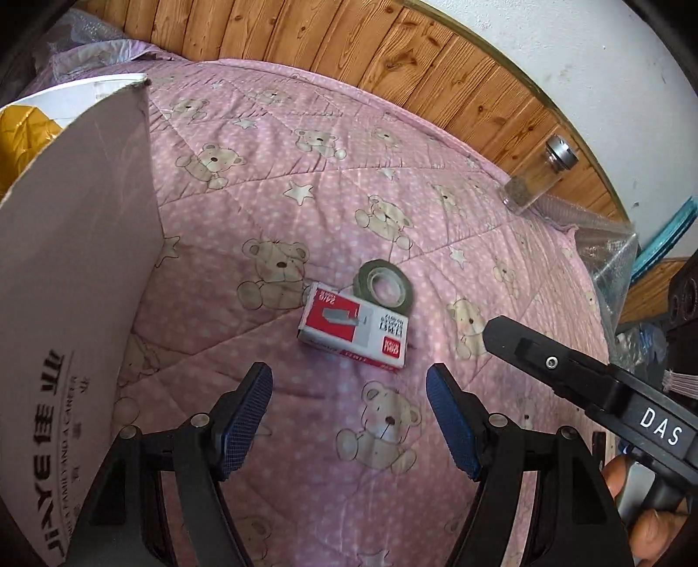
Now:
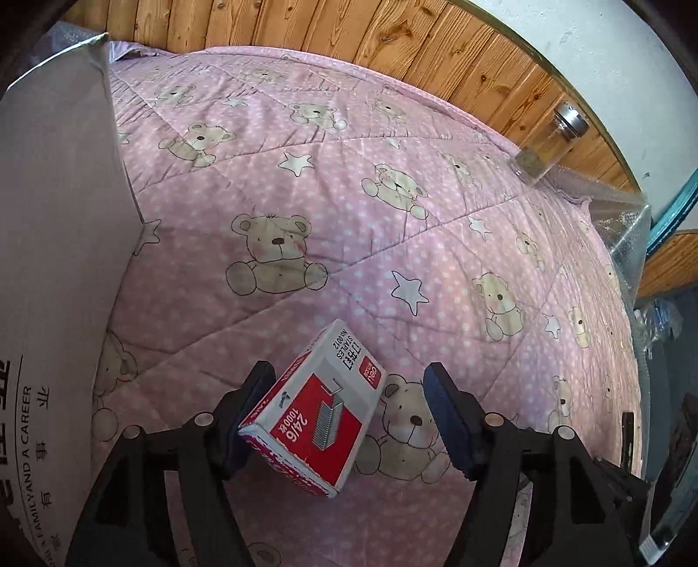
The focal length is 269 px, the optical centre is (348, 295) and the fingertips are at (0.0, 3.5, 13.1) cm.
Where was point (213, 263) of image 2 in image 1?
[227, 281]
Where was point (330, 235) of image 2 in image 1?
[325, 262]
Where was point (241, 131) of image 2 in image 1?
[251, 156]
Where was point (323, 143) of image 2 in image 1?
[323, 173]
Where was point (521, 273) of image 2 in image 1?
[495, 299]
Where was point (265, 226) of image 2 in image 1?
[270, 251]
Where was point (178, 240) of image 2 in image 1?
[196, 257]
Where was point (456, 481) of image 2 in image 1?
[420, 475]
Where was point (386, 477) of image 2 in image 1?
[362, 465]
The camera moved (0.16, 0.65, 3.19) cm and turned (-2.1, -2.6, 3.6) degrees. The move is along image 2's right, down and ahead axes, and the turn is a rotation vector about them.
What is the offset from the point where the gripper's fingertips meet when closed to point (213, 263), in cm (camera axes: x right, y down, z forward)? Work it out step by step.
Match in image 1: (227, 281)
Lens distortion: too large to triangulate
Estimated depth ~ 13.3 cm
Right of the camera ~ -7.4 cm
Down from the camera ~ -1.8 cm
From the fingertips = (right, down, depth) - fingertips = (-7.4, -1.8, 13.3) - (0.0, 3.5, 13.1) = (-7.4, -5.3, 0.2) cm
Between the fingers? no
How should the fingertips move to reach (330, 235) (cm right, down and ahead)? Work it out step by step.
Match in image 1: (325, 262)
Lens distortion: small
Without the rotation = (325, 262) rotated by (2.1, 2.6, -3.6) degrees = (335, 253)
Disparity in y = 253 - 235 = 18 px
Pixels from centre = 253 - 295 = -42 px
Depth = (focal length * move down - pixels from centre * move ahead) / disparity = (269 * 0.65 - (-42) * 3.19) / 18 = (174.85 - (-133.98)) / 18 = 308.83 / 18 = 17.2 cm
Right of the camera = (x - centre x) * depth / focal length = (330 - 348) * 17.2 / 269 = -1.2 cm
Down from the camera = (y - centre y) * depth / focal length = (235 - 295) * 17.2 / 269 = -3.8 cm
From the fingertips = (right, down, depth) - fingertips = (-1.2, -3.8, 17.2) - (0.0, 3.5, 13.1) = (-1.2, -7.3, 4.1) cm
Between the fingers? no
